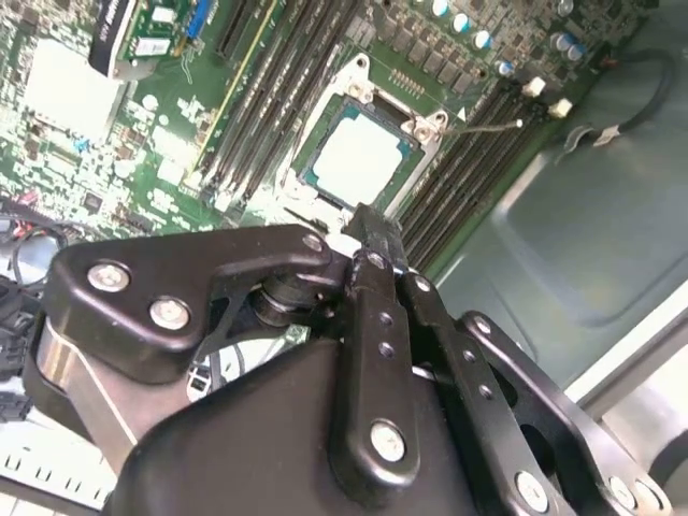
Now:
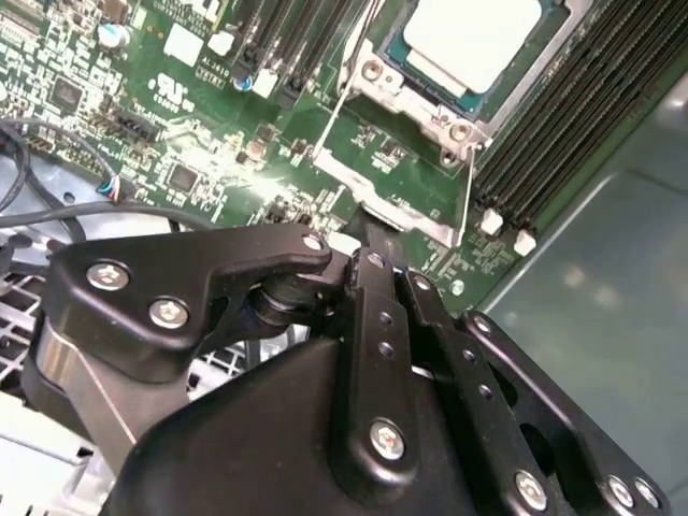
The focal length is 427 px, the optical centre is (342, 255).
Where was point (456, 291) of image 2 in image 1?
hidden
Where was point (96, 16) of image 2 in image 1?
[112, 156]
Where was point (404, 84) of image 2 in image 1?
[317, 197]
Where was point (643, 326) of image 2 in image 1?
hidden
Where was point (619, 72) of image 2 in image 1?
[461, 189]
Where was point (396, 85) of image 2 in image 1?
[311, 198]
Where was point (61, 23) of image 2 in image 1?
[90, 159]
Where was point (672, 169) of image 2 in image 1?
[489, 258]
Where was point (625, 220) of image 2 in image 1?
[462, 290]
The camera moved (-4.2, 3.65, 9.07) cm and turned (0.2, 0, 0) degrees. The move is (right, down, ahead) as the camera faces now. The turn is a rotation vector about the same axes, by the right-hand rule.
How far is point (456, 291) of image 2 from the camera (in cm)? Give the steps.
In image 1: hidden, so can't triangulate
Depth by eye ≈ 22.7 cm
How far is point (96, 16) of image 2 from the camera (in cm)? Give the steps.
In image 1: (112, 156)
Lens distortion: small
Corrected for the turn = (112, 156) rotated by (-0.2, 0, 0) degrees = (112, 158)
Parallax in y = 158 - 16 = 142 px
Pixels from centre = 158 - 255 = -97 px
Depth = (focal length × move down - pixels from centre × move ahead) / parallax = (427 × 3.65 - (-97) × 9.07) / 142 = (1558.55 - (-879.79)) / 142 = 2438.34 / 142 = 17.2 cm
